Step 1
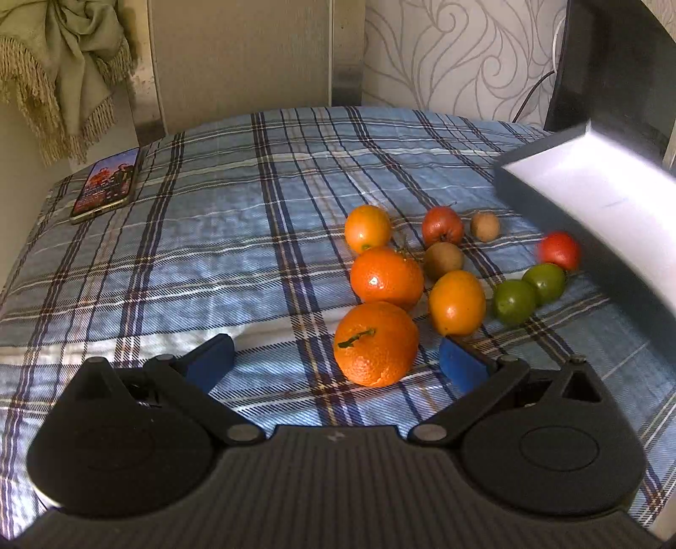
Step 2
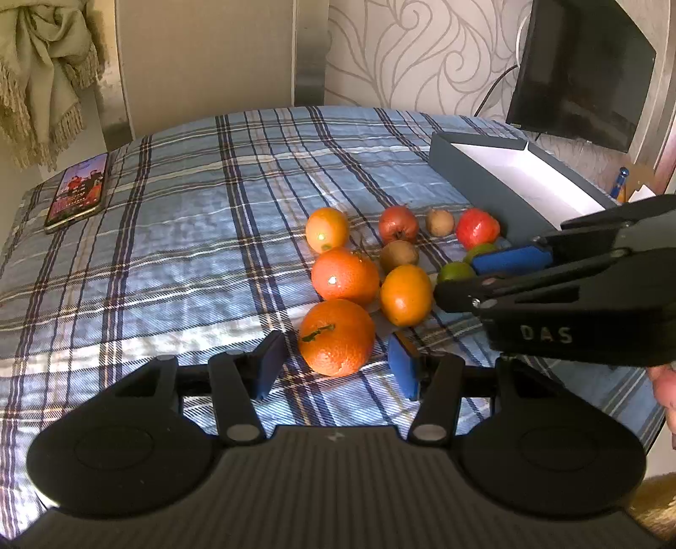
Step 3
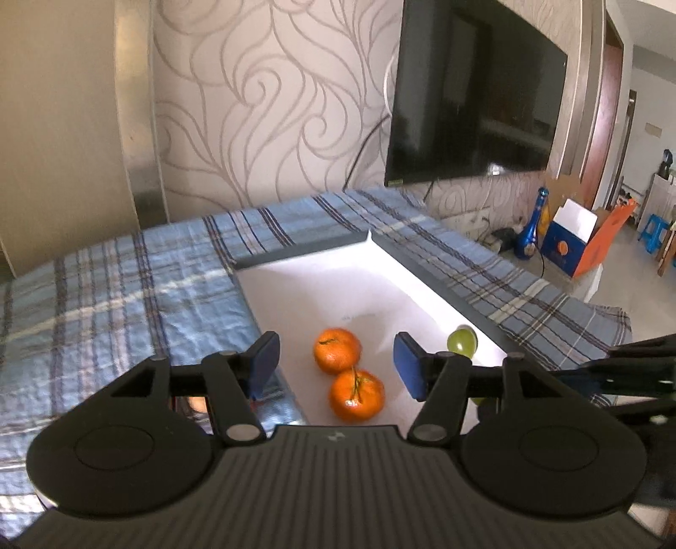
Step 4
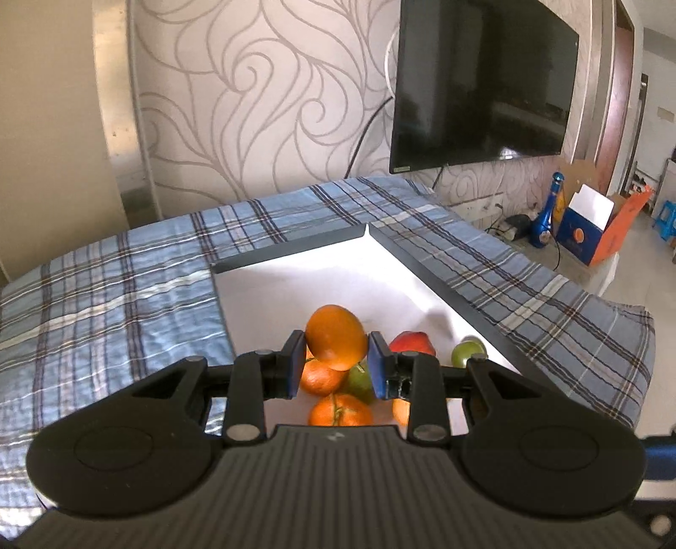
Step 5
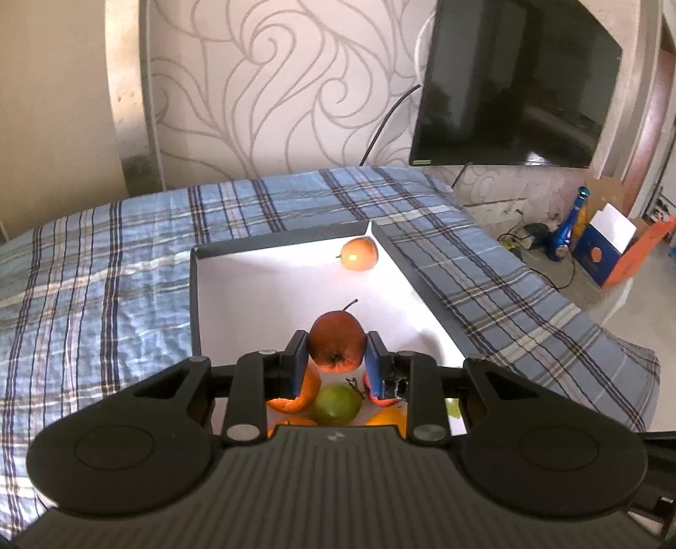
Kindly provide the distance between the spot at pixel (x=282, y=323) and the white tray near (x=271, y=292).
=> Roughly 3.5 cm in a straight line.
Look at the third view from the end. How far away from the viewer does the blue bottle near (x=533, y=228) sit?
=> It's 109.0 cm away.
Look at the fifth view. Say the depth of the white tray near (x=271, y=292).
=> I'd say 26.9 cm.
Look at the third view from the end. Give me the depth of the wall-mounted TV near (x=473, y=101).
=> 67.3 cm, roughly.
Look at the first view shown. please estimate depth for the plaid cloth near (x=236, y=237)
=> Maybe 21.9 cm.
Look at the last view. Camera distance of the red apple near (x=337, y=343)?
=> Estimated at 14.1 cm.
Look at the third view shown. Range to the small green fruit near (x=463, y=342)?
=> 25.2 cm or so.
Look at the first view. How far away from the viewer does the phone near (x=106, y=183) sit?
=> Around 28.1 cm.
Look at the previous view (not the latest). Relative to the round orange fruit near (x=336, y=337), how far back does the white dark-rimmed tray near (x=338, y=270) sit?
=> Looks like 18.5 cm.
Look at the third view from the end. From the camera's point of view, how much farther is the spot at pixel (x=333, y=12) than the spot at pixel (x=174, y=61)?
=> Looks like 8.3 cm.
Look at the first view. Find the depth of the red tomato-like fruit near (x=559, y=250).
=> Approximately 17.7 cm.
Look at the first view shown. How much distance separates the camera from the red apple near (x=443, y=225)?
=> About 19.9 cm.
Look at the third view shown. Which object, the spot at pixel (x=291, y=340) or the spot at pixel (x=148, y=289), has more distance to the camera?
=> That's the spot at pixel (x=148, y=289).
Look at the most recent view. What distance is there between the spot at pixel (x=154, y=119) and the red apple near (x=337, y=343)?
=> They're about 46.9 cm apart.
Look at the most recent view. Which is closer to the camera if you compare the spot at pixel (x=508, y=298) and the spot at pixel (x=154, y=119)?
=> the spot at pixel (x=508, y=298)
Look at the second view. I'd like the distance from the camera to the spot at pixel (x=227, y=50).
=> Its depth is about 38.8 cm.
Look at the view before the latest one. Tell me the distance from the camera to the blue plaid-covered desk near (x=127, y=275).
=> I'd estimate 31.4 cm.
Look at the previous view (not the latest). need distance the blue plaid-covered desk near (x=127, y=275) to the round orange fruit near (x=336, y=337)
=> That's roughly 30.3 cm.
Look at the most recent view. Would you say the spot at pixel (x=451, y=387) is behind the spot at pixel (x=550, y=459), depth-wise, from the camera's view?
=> Yes.
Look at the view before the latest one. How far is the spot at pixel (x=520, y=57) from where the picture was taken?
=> Somewhere near 61.3 cm.
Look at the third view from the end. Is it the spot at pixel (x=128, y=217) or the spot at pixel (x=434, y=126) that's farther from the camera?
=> The spot at pixel (x=434, y=126).
